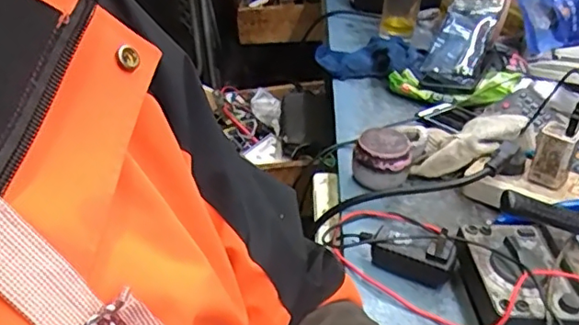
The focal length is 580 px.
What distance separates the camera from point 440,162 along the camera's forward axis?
655mm

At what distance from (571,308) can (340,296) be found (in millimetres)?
207

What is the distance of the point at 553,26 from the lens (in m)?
1.015

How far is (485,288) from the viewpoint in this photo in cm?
47.3

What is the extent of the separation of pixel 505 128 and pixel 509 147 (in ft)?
0.167

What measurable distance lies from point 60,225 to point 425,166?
1.715 feet

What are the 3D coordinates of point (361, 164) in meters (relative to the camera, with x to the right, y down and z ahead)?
(0.078, 0.002, 0.624)

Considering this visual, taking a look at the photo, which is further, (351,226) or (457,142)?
(457,142)

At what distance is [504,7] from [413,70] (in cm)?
19.6

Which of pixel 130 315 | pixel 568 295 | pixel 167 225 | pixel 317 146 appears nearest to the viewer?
pixel 130 315

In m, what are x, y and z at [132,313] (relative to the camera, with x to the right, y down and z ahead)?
(-0.053, 0.051, 0.196)

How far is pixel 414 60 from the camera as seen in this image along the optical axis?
90.0cm

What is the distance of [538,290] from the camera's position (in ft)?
1.514

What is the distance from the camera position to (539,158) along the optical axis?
1.930 ft

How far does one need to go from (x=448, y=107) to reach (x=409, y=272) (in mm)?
347

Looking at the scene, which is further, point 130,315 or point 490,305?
point 490,305

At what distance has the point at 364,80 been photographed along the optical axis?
0.880 metres

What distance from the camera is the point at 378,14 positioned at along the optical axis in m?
1.073

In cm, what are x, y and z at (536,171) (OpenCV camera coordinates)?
(25.4, 0.9, 59.6)

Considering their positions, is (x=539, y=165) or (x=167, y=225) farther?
(x=539, y=165)

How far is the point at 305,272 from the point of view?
0.346 m

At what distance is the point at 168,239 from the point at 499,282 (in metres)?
0.328

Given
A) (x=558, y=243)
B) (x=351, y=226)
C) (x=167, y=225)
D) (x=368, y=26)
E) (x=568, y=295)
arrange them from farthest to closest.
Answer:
(x=368, y=26) → (x=351, y=226) → (x=558, y=243) → (x=568, y=295) → (x=167, y=225)
